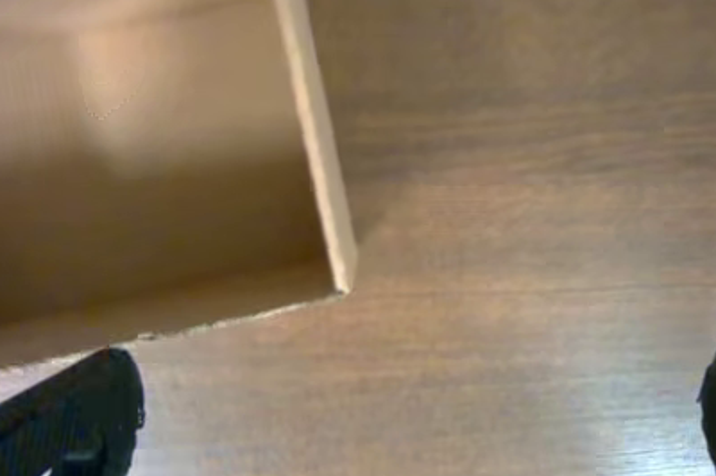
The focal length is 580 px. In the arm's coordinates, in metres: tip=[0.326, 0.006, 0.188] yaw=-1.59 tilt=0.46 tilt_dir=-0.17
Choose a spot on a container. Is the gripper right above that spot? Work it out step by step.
Container: pixel (120, 208)
Spot straight below the gripper: (393, 237)
Gap right in the image ≈ -0.133 m
Gap up in the image ≈ 0.013 m
Image right, in the arm's axes = (cos(yaw), sin(yaw)) = (cos(-1.59), sin(-1.59)) = (-0.019, -1.000)
Image up, in the arm's axes = (-sin(yaw), cos(yaw)) = (1.000, -0.019)
Move = gap right × image right + gap up × image up = -0.133 × (-0.019, -1.000) + 0.013 × (1.000, -0.019) = (0.016, 0.133) m
New position = tip + move = (0.326, 0.006) + (0.016, 0.133) = (0.342, 0.139) m
Distance to move = √(0.016² + 0.133²) = 0.134 m
Lined up (within 0.02 m)? 0.134 ≥ 0.02, so no
